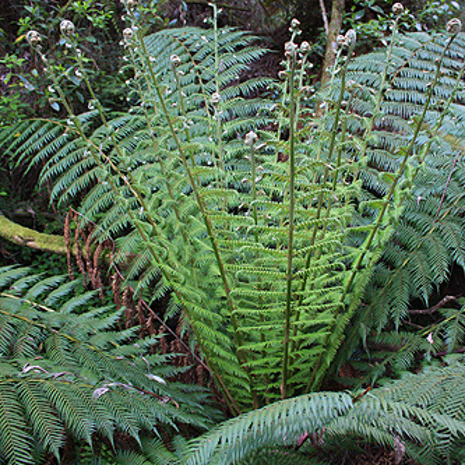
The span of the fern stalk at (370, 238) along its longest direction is 1.5 m.
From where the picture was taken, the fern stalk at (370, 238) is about 2.1 m away.
